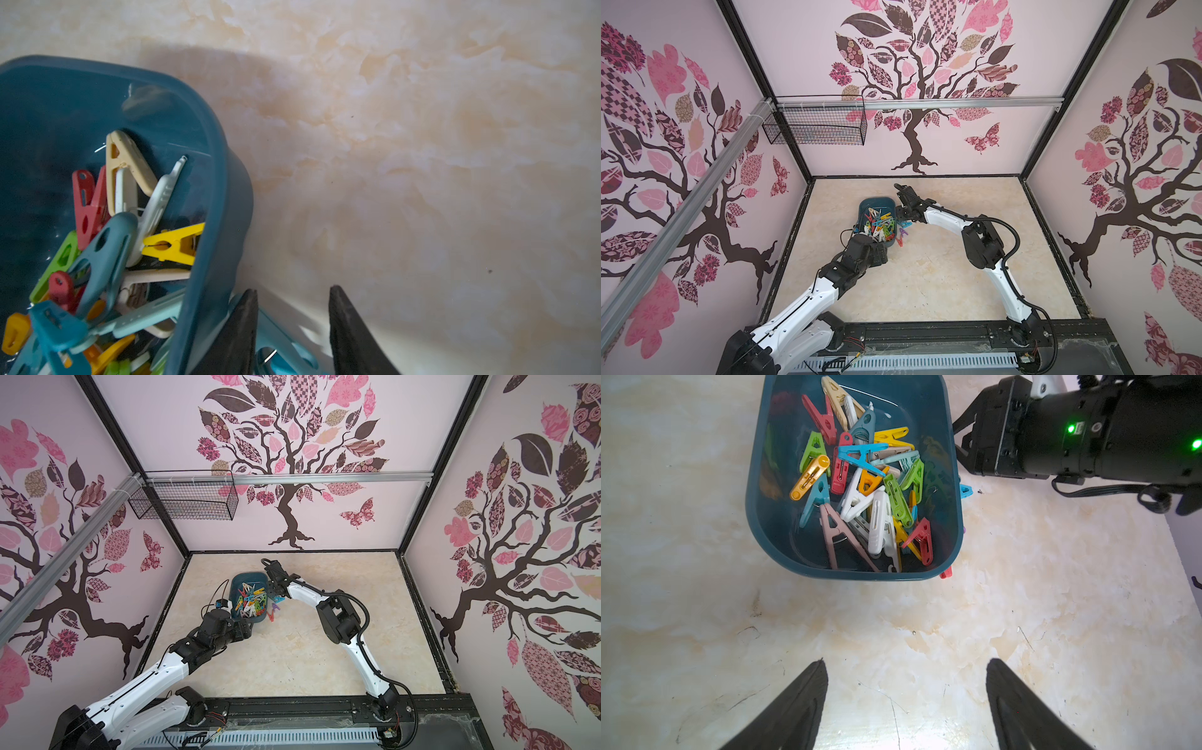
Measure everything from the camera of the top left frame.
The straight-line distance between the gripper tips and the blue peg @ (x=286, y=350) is 3.6 centimeters.
